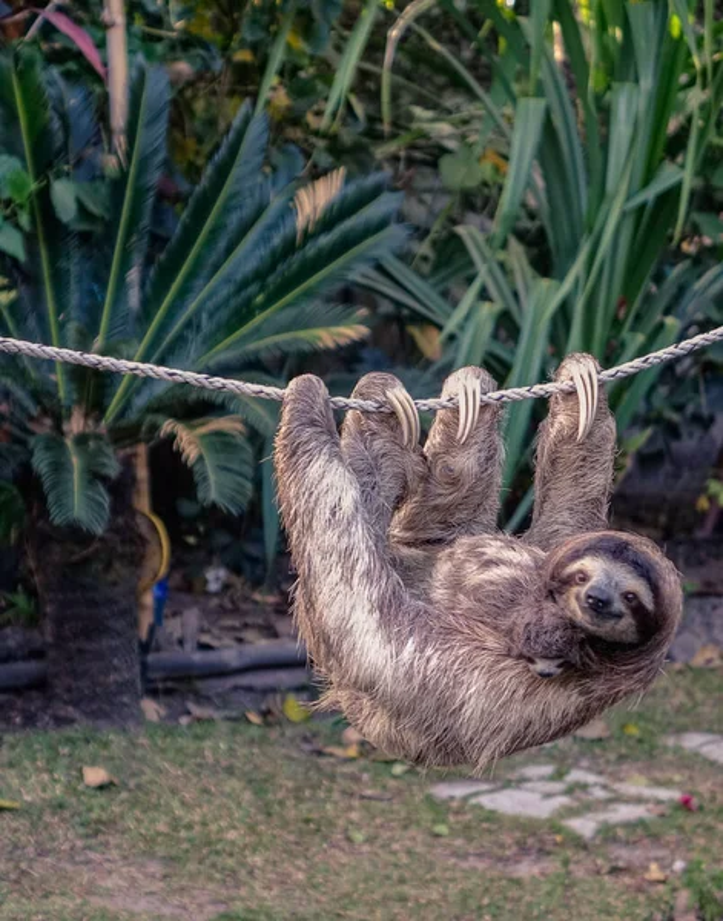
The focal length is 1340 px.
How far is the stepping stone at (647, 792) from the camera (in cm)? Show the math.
Edge pixels: (612, 788), (681, 796)
True size ≈ 32.9 cm
Size in pixels = √((681 - 612)² + (796 - 788)²) = 69 px
Distance = focal length × true size / size in pixels = 1340 × 32.9 / 69 = 638.9 cm
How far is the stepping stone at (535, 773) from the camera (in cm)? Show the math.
Edge pixels: (516, 772), (554, 772)
True size ≈ 19.2 cm
Size in pixels = 554 - 516 = 38 px
Distance = focal length × true size / size in pixels = 1340 × 19.2 / 38 = 677.1 cm
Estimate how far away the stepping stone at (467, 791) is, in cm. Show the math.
Edge pixels: (429, 792), (497, 785)
True size ≈ 33.1 cm
Size in pixels = √((497 - 429)² + (792 - 785)²) = 68 px
Distance = focal length × true size / size in pixels = 1340 × 33.1 / 68 = 652.3 cm
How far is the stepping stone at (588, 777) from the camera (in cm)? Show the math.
Edge pixels: (565, 776), (607, 782)
True size ≈ 21.0 cm
Size in pixels = √((607 - 565)² + (782 - 776)²) = 42 px
Distance = focal length × true size / size in pixels = 1340 × 21.0 / 42 = 670.0 cm
